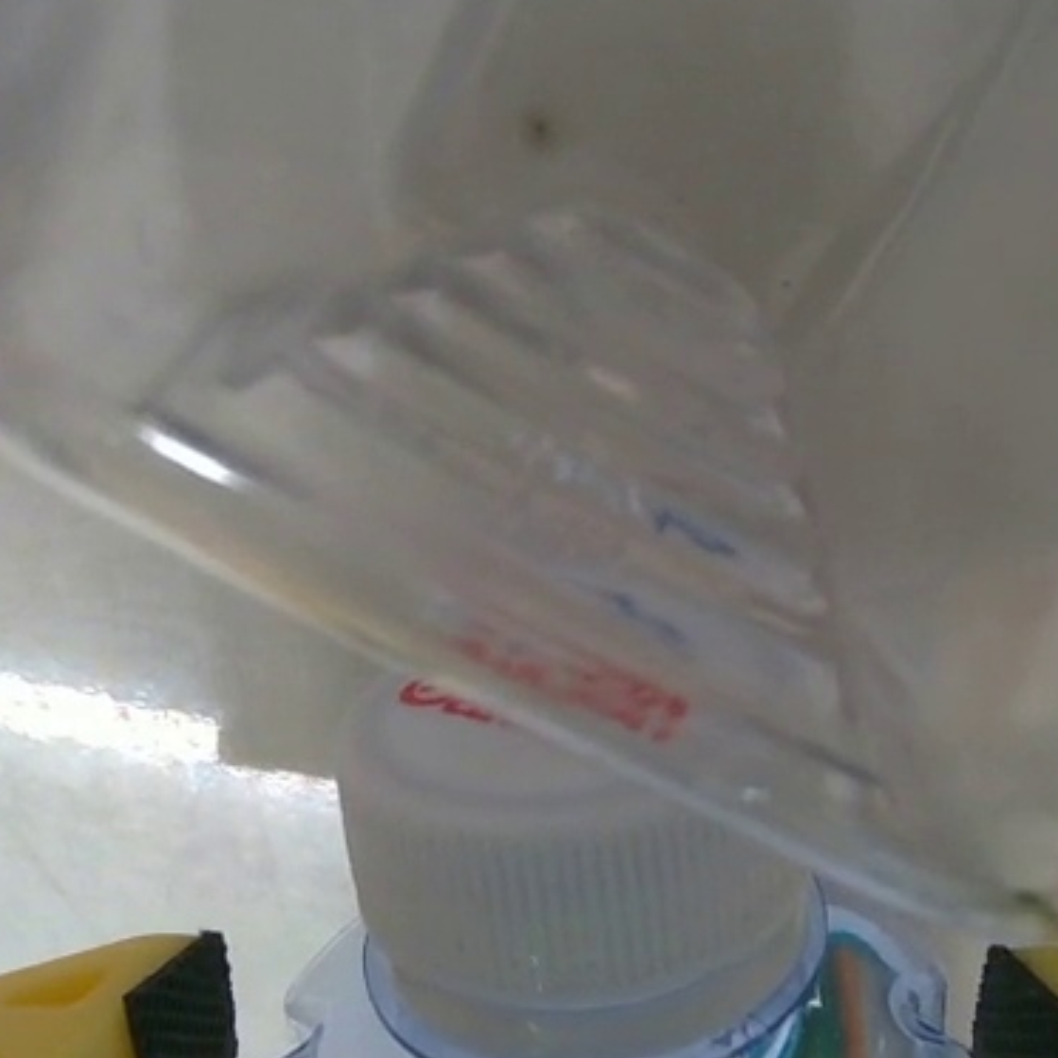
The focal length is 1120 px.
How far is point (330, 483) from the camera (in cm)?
9.7
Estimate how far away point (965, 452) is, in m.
0.095
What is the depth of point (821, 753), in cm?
10.2
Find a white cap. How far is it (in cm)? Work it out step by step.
Location: (560, 917)
Opposite edges: (470, 1048), (608, 771)
Span in pixels = √((608 − 470)² + (1048 − 771)²) = 309 px
True span ≈ 2.3 cm
Distance from the camera = focal length × true span ÷ span in pixels = 1120 × 2.3 ÷ 309 = 8.3 cm
